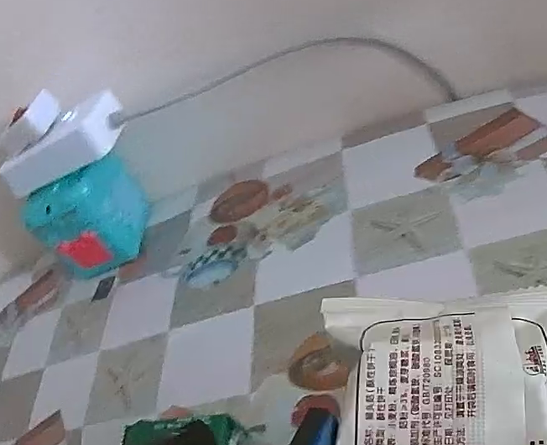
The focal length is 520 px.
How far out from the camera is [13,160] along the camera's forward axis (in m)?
0.377

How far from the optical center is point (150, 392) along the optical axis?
0.311 m

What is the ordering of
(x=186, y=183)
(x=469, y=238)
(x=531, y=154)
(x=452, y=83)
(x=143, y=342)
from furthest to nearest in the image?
(x=186, y=183), (x=452, y=83), (x=143, y=342), (x=531, y=154), (x=469, y=238)

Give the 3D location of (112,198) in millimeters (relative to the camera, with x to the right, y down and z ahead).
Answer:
(-132, -21, 404)

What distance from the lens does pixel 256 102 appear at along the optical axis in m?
0.407

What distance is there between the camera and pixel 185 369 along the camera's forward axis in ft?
1.020

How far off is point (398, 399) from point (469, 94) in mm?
344

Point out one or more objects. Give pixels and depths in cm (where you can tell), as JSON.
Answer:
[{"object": "white snack packet", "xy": [453, 438], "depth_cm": 9.7}, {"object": "green packet", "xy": [219, 438]}]

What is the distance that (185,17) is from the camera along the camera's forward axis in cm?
36.3

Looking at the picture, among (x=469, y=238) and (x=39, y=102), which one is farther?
(x=39, y=102)

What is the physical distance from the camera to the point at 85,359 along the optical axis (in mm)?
365

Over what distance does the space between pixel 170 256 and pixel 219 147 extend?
9.9cm

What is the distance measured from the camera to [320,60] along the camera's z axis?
15.04 inches

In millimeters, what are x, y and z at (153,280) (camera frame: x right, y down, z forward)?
(-95, 41, 393)

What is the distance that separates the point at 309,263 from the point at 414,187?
87mm

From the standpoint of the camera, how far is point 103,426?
309 mm

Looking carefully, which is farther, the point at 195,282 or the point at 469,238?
the point at 195,282

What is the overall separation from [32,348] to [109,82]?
0.226 meters
